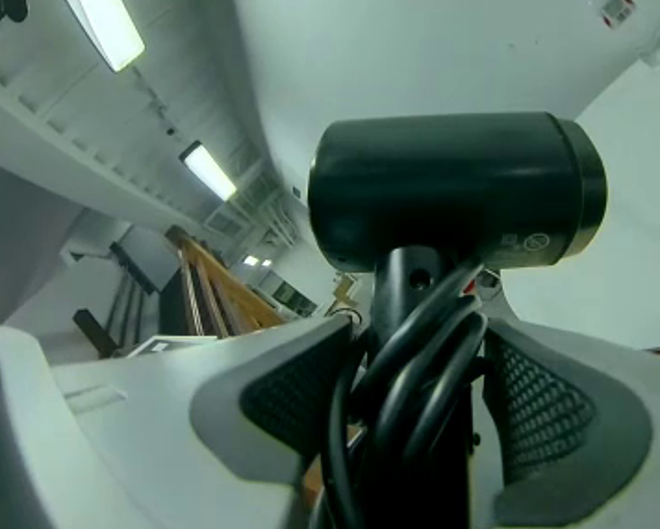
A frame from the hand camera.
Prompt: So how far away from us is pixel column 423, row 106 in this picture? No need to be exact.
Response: About 85cm.

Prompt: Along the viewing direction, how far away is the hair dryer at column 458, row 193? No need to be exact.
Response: About 10cm.

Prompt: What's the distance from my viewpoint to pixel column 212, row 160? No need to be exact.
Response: About 252cm.

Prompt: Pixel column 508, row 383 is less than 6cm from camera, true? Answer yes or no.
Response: No.

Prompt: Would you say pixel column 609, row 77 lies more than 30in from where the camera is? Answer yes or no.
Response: No.

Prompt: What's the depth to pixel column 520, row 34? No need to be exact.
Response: About 38cm.

